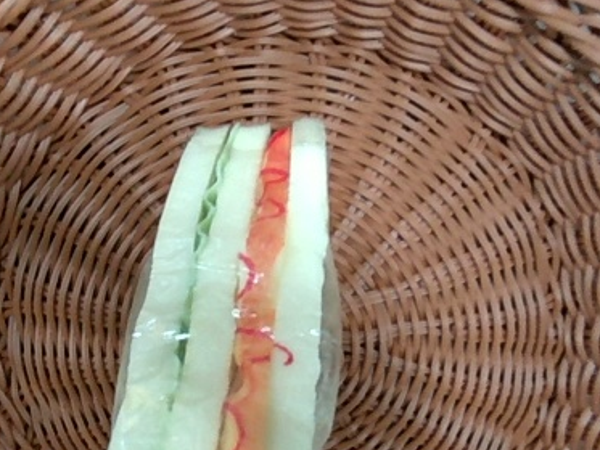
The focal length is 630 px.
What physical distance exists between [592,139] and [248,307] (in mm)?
125

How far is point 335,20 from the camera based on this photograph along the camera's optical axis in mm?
219

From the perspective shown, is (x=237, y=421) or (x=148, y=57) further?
(x=148, y=57)

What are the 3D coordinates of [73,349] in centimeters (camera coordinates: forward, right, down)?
(23.6, -8.8, 4.9)

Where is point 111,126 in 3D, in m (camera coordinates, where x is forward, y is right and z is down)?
(0.229, -0.069, -0.036)

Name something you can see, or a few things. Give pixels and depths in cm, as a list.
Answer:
- basket (520, 200): 23.5 cm
- sandwich (232, 410): 14.5 cm

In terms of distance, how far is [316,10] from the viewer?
214 mm

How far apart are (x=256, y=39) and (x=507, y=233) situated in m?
0.11

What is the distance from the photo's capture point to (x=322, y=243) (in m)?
0.18

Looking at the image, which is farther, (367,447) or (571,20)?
(367,447)

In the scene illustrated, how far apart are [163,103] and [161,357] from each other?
107 millimetres

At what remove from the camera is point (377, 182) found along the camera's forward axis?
230 millimetres

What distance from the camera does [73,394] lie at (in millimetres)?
238

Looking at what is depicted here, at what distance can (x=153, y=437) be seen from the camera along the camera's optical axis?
0.462 feet

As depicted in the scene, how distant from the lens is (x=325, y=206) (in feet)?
0.61

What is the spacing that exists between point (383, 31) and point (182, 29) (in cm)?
6.8

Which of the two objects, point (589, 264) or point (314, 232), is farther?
point (589, 264)

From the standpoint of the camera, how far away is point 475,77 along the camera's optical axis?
21.8cm
